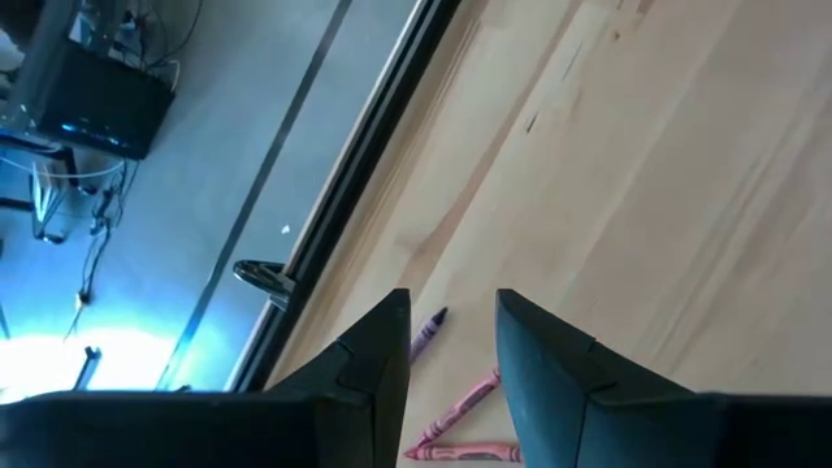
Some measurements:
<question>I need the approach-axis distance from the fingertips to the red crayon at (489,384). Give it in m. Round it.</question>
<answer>Roughly 0.12 metres.</answer>
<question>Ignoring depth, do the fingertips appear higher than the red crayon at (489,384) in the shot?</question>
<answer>Yes.</answer>
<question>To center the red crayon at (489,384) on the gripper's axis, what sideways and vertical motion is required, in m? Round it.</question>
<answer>It's 0.03 metres to the right and 0.12 metres down in the gripper's frame.</answer>
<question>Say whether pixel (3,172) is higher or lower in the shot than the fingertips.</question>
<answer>In the shot, pixel (3,172) appears higher than the fingertips.</answer>
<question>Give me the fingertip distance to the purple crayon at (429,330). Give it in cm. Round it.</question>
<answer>Close to 19 centimetres.</answer>
